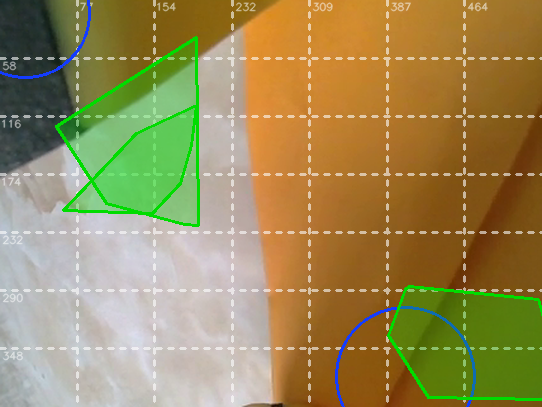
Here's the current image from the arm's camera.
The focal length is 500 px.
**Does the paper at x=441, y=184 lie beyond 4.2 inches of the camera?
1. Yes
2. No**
2.

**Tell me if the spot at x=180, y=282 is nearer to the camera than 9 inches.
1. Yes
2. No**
1.

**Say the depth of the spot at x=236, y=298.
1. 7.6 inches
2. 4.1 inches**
2.

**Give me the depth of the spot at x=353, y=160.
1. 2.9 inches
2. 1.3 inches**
1.

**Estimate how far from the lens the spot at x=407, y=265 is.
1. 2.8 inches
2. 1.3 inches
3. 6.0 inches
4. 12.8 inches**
1.

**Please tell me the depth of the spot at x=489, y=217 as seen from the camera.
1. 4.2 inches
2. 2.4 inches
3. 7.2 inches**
2.

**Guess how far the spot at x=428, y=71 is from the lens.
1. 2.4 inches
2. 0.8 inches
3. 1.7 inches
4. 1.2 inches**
1.

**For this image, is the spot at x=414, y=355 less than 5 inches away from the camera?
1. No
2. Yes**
2.

